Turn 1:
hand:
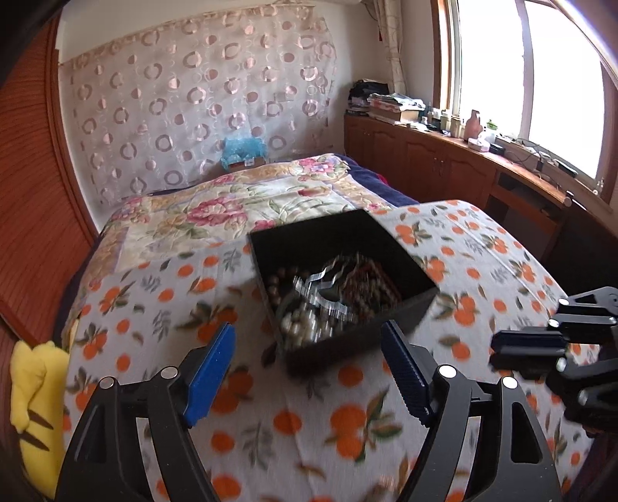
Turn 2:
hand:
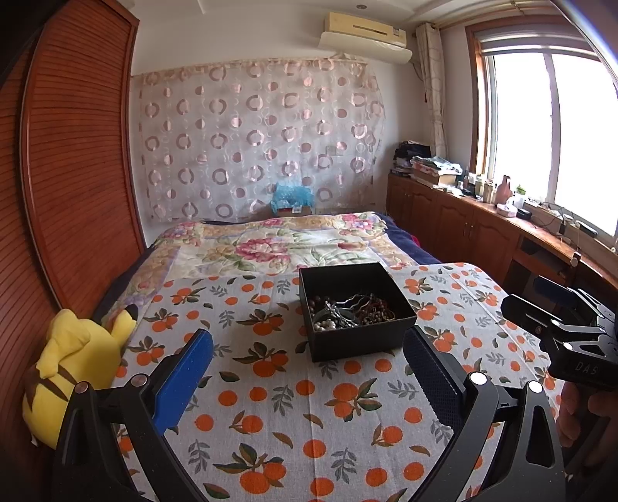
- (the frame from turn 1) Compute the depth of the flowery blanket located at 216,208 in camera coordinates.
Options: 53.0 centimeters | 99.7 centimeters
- 99.7 centimeters
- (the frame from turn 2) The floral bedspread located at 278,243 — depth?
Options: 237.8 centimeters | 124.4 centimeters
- 124.4 centimeters
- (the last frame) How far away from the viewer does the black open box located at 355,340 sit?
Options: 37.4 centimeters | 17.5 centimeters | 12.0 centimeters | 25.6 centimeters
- 25.6 centimeters
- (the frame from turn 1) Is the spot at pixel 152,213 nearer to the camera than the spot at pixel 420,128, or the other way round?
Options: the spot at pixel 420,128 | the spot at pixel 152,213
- the spot at pixel 152,213
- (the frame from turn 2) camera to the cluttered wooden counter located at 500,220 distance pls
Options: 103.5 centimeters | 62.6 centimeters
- 103.5 centimeters
